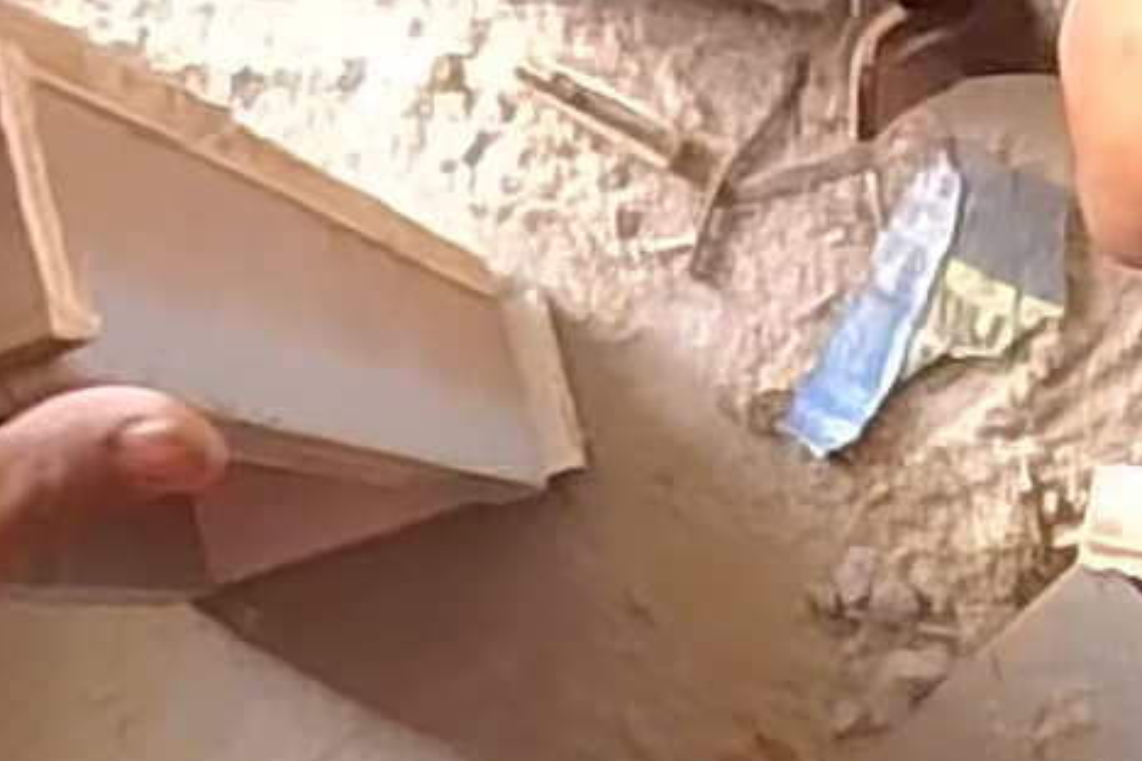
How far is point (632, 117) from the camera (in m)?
0.59
